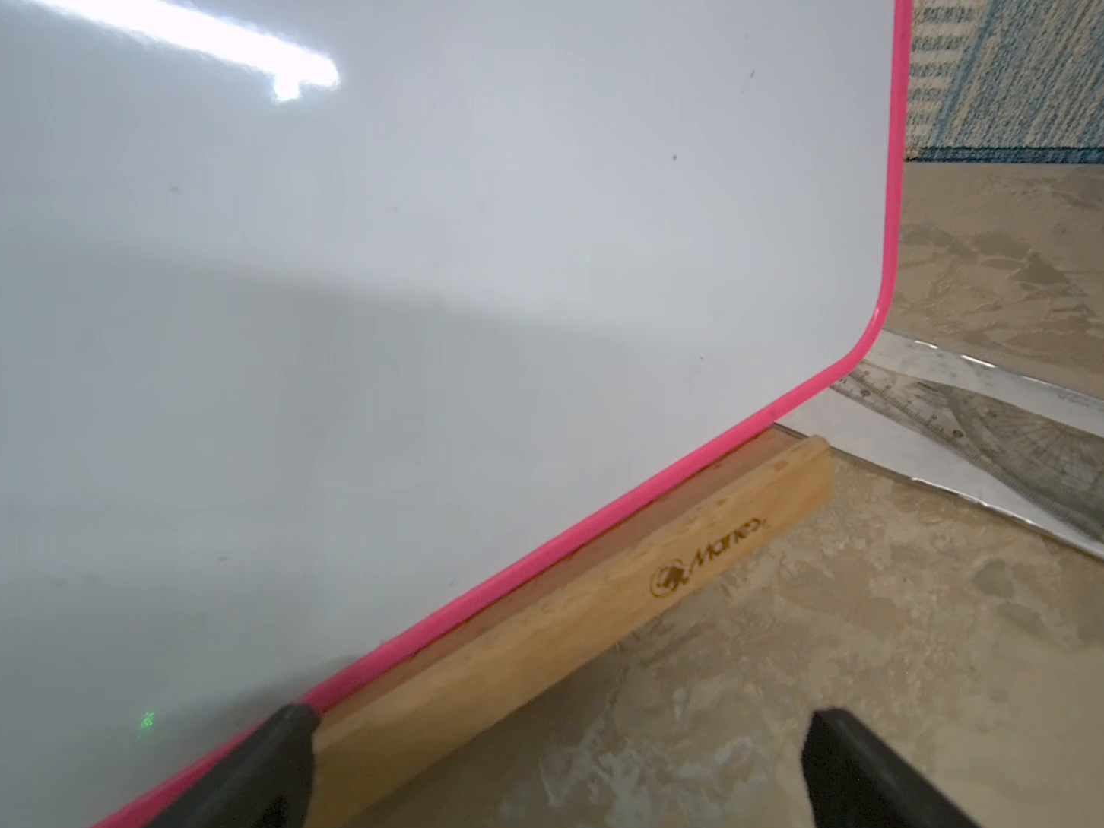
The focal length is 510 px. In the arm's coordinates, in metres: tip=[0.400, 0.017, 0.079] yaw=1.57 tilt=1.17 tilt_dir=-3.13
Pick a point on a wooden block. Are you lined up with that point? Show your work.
Wooden block: pixel (574, 608)
Spot straight below the gripper: (577, 788)
Error right in the image ≈ 0.001 m
Error up in the image ≈ 0.025 m
Image right, in the arm's axes = (cos(yaw), sin(yaw)) = (cos(1.57), sin(1.57)) = (0.001, 1.000)
Image up, in the arm's axes = (-sin(yaw), cos(yaw)) = (-1.000, 0.001)
Move = error right * image right + error up * image up = 0.001 * (0.001, 1.000) + 0.025 * (-1.000, 0.001) = (-0.025, 0.001) m
Goal = tip + move = (0.400, 0.017) + (-0.025, 0.001) = (0.375, 0.018) m
Distance to move = sqrt((-0.025)^2 + 0.001^2) = 0.025 m
Lined up (within 0.02 m)? 0.025 >= 0.02, so no
